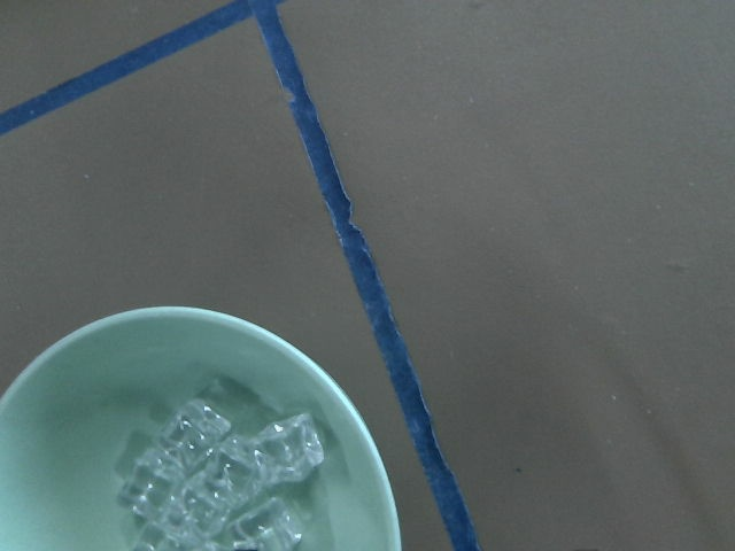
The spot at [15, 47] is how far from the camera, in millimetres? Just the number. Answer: 240
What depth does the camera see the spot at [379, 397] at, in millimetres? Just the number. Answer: 201
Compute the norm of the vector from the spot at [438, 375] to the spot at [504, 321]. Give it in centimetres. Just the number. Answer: 3.2
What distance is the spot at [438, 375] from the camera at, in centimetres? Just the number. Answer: 19.9
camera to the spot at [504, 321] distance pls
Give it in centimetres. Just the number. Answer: 19.8
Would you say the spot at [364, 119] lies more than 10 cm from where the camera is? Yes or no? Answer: Yes.
